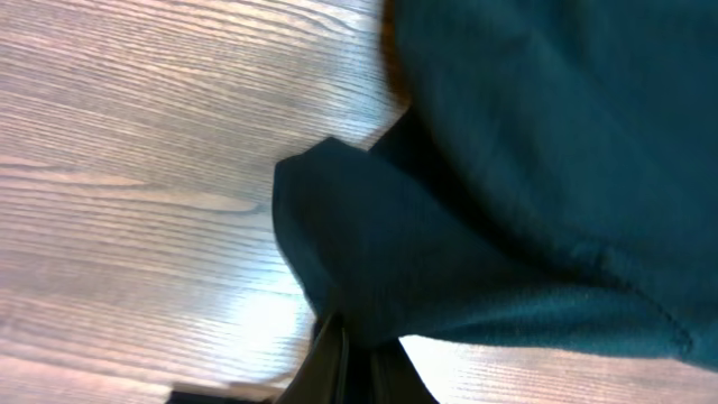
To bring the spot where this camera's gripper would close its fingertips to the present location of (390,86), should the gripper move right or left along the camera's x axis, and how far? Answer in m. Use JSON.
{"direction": "right", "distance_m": 0.025}

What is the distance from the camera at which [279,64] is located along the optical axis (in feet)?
0.913

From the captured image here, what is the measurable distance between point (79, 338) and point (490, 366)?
396 mm

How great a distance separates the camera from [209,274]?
323mm

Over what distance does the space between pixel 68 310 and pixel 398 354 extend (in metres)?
0.382

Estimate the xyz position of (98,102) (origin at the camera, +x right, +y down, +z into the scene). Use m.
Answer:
(-0.204, -0.078, 0.280)

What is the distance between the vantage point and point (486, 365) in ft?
1.185

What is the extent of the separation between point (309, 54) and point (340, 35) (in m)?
0.028

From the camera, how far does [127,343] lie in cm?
34.0

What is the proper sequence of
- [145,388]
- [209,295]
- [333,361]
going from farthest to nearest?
1. [145,388]
2. [209,295]
3. [333,361]

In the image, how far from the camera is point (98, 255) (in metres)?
0.315

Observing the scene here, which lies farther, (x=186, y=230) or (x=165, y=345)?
(x=165, y=345)

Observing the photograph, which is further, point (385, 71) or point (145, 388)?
point (145, 388)

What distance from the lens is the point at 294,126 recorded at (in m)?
0.291

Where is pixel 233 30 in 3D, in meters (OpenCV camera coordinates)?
(-0.094, -0.129, 0.270)

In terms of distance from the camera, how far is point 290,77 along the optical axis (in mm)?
281

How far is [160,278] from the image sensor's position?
0.323m

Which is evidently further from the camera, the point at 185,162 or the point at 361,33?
the point at 185,162

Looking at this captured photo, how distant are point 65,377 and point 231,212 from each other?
0.790 ft

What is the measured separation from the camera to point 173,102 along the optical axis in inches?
11.13

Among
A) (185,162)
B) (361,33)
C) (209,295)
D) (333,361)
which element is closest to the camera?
(333,361)

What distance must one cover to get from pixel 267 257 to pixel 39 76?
0.221 m

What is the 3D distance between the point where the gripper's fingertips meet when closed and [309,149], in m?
0.218

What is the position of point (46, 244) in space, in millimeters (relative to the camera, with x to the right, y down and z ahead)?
(-270, 35, 310)

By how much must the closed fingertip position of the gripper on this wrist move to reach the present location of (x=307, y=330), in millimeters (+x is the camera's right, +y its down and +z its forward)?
(-49, 86, 248)

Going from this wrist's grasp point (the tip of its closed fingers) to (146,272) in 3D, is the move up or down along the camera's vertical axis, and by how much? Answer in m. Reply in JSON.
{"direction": "down", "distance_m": 0.027}

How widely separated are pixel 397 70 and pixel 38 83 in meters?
0.275
